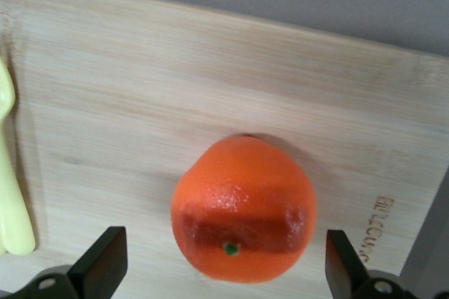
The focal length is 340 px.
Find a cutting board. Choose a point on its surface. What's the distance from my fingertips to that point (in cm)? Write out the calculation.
Where the fingertips would meet: pixel (226, 248), depth ≈ 16.4 cm
Cutting board: pixel (228, 99), depth ≈ 19.1 cm
Forward = object depth - fingertip depth = 19.1 - 16.4 = 2.7 cm
Right of the fingertips ≈ -0.1 cm
Down from the fingertips ≈ -7.4 cm
Distance = √(forward² + right² + down²) = √(2.7² + (-0.1)² + (-7.4)²) = 7.9 cm
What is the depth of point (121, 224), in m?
0.229
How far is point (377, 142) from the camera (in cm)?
19.1
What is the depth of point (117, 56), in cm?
18.9
